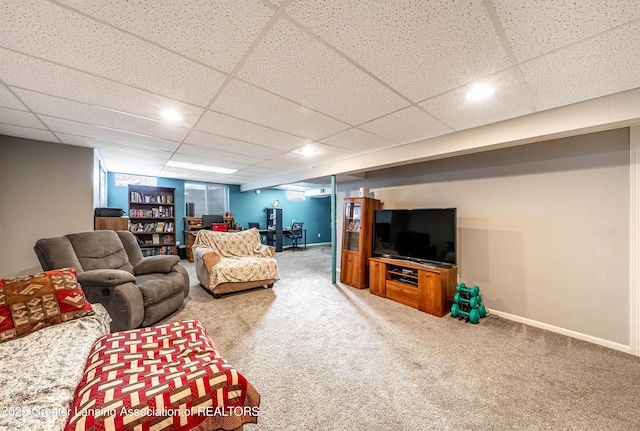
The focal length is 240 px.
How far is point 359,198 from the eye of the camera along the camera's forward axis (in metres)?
4.21

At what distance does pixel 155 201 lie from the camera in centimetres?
594

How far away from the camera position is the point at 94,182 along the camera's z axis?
11.7 feet

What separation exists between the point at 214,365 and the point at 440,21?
1930 mm

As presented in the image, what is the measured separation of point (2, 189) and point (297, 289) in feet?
12.8

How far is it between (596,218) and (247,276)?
4.19m

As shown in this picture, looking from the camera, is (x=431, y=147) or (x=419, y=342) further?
(x=431, y=147)

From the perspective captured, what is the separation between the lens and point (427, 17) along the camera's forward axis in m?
1.11

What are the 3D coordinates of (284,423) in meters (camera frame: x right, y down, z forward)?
(-0.21, 1.23, 1.45)

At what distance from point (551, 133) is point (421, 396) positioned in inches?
94.3

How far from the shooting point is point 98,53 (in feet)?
4.48

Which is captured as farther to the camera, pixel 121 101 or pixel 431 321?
pixel 431 321

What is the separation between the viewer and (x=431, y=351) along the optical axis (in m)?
2.23

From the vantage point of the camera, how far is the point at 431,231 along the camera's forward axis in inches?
130

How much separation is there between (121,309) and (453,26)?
3276 millimetres

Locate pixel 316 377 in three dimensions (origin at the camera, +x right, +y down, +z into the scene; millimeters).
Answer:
(-27, 1240, 1871)

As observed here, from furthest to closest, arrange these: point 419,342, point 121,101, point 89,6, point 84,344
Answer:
point 419,342 → point 121,101 → point 84,344 → point 89,6

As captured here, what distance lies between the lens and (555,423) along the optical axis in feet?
4.83

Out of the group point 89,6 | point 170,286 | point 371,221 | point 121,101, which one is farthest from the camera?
point 371,221

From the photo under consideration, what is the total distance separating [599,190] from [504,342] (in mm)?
1748

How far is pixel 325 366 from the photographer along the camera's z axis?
2.01 metres

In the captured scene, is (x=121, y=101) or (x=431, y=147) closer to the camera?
(x=121, y=101)

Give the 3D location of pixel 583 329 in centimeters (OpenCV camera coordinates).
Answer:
(265, 115, 246)
